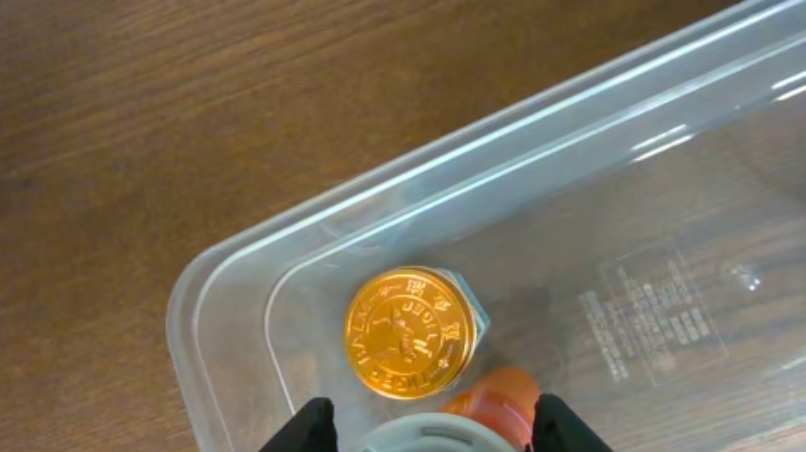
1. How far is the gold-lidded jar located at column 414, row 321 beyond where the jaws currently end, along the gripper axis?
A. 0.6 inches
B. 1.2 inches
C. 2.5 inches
C
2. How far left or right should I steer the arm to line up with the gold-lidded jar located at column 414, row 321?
left by 0.3 inches
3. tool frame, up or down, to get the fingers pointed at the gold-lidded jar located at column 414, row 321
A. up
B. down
B
